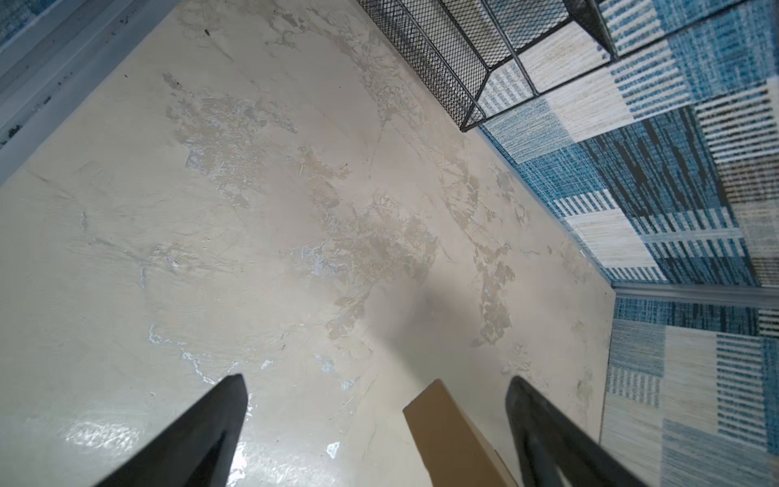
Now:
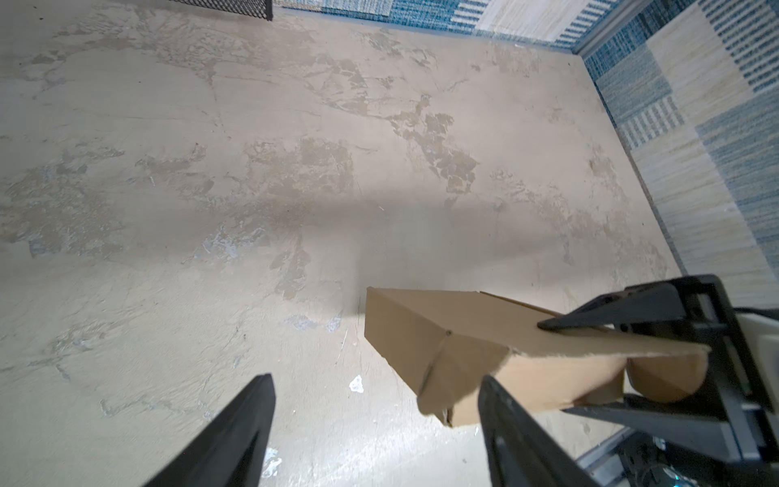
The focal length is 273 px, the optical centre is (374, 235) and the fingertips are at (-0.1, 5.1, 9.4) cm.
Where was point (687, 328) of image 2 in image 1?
out of view
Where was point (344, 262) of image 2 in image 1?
[384, 336]
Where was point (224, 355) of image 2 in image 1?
[261, 351]
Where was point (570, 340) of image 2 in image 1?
out of view
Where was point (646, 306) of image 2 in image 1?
out of view
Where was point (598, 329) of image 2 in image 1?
out of view
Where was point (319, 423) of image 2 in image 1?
[289, 463]
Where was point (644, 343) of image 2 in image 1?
out of view
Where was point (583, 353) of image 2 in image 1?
out of view
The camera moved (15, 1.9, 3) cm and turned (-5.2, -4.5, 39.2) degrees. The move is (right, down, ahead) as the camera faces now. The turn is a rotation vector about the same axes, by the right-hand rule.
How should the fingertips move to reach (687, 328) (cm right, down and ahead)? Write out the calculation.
Same point in image 1: out of view, so can't triangulate
Depth by eye ≈ 17.4 cm
Right of the camera ≈ 20.1 cm
Down from the camera ≈ 5.6 cm
Offset = (right, down, depth) - fingertips = (20.1, 5.6, 17.4) - (-0.1, 5.1, 9.4) = (20.2, 0.5, 8.0) cm
Between the fingers? no
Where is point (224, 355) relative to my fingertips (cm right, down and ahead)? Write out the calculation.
Same point in image 1: (261, 351)
Lens distortion: small
With the camera's turn undone = (261, 351) rotated by (5.2, 4.5, -39.2) degrees = (372, 358)
Shift in x = 372 - 224 = 148 px
Pixels from centre = 372 - 374 = -2 px
Depth = (focal length · move right - pixels from centre · move ahead) / shift = (273 · 15 - (-2) · 3) / 148 = (4095 - (-6)) / 148 = 4101 / 148 = 27.7 cm
Right of the camera ≈ -15.1 cm
Down from the camera ≈ 11.5 cm
Offset = (right, down, depth) - fingertips = (-15.1, 11.5, 27.7) - (-0.1, 5.1, 9.4) = (-15.0, 6.4, 18.3) cm
Between the fingers? no
